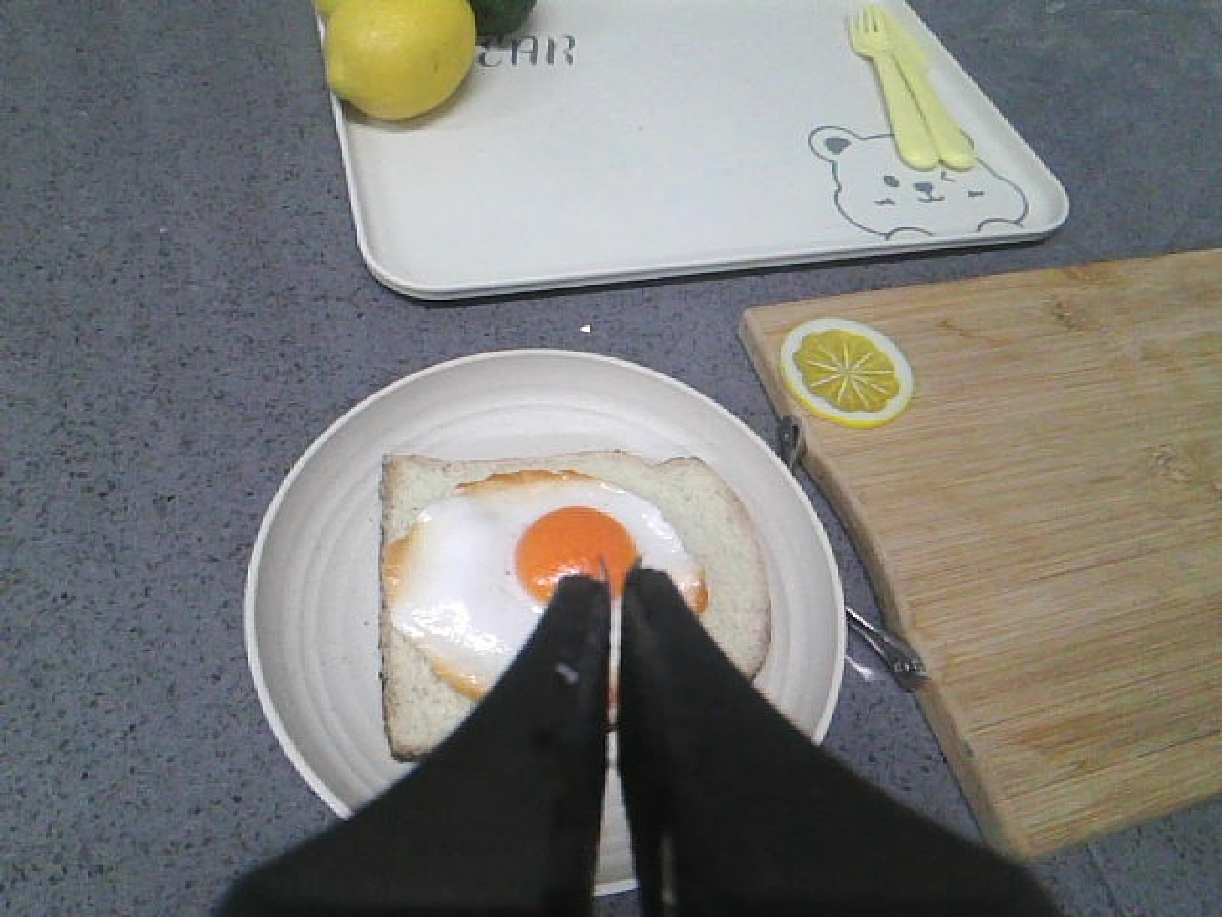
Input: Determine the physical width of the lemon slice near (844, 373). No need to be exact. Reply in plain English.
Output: Edge to edge, the lemon slice near (844, 373) spans 6 cm.
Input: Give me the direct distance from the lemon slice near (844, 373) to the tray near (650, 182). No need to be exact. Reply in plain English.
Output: The distance of the lemon slice near (844, 373) from the tray near (650, 182) is about 16 cm.
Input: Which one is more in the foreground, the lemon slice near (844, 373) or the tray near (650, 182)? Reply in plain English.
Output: Of the tray near (650, 182) and the lemon slice near (844, 373), the one nearer the lens is the lemon slice.
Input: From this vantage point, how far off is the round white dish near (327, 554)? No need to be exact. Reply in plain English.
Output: Along the camera's viewing axis, the round white dish near (327, 554) is 33 cm out.
